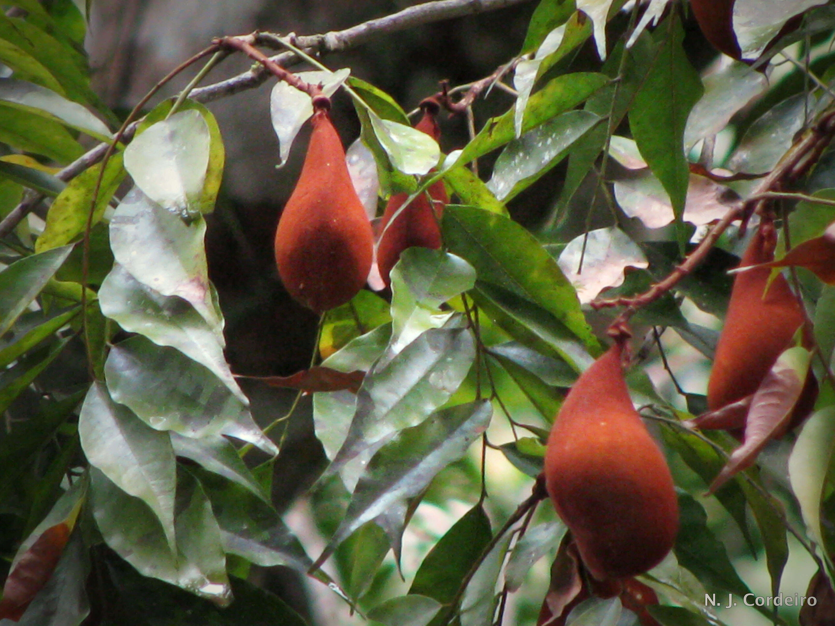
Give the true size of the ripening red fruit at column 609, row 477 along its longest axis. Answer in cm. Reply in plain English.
At full length, the ripening red fruit at column 609, row 477 measures close to 6.4 centimetres.
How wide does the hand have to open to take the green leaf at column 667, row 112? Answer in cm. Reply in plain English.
The breadth of the green leaf at column 667, row 112 is about 2.4 centimetres.
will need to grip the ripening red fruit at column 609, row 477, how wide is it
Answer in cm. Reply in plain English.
To grasp the ripening red fruit at column 609, row 477, the gripper must open about 3.7 centimetres.
